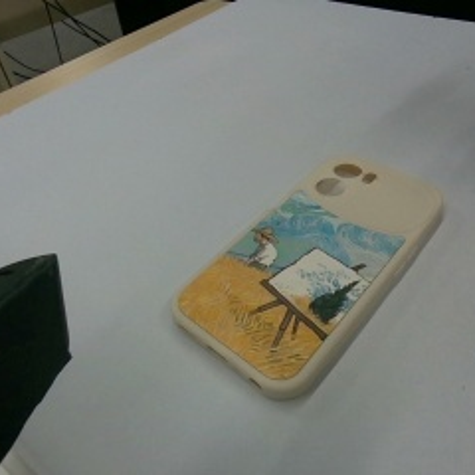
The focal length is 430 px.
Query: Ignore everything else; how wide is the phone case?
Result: 8.2 cm.
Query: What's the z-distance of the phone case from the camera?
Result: 21.3 cm.
